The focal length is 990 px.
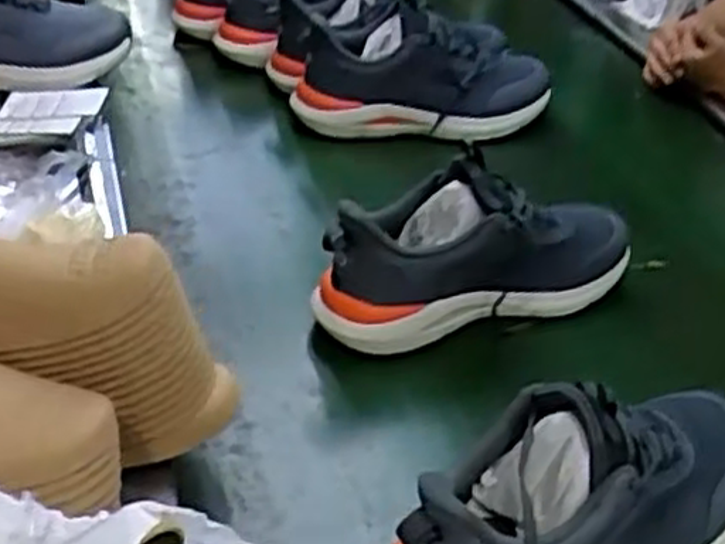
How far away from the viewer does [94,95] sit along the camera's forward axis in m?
1.00

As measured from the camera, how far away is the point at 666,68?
1375 millimetres

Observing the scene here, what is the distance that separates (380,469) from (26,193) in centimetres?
37.8

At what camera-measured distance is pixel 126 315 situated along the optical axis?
63.7 centimetres

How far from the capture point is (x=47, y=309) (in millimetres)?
628

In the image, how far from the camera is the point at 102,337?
2.086ft

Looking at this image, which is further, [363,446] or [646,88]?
[646,88]

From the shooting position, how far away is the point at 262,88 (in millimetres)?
1335

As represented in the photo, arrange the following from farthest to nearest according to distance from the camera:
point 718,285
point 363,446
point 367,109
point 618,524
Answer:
1. point 718,285
2. point 367,109
3. point 363,446
4. point 618,524

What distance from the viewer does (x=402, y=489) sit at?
29.20 inches

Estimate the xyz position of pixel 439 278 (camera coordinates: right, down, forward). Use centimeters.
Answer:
(6.7, 0.6, 85.8)

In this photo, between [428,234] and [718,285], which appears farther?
[718,285]

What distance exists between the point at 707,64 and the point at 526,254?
2.050ft

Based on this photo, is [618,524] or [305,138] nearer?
[618,524]

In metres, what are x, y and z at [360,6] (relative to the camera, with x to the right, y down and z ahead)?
(-0.003, -0.344, 1.286)

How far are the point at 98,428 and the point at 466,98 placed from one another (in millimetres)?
770

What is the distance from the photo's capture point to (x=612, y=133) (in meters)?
1.37

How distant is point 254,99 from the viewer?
131.7 centimetres

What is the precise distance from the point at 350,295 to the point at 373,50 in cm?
48.2

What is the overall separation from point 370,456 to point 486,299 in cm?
20.0

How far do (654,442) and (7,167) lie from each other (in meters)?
0.61

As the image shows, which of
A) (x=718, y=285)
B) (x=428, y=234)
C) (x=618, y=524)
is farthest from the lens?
(x=718, y=285)

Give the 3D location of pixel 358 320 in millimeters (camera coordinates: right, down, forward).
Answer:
(-3, 42, 852)
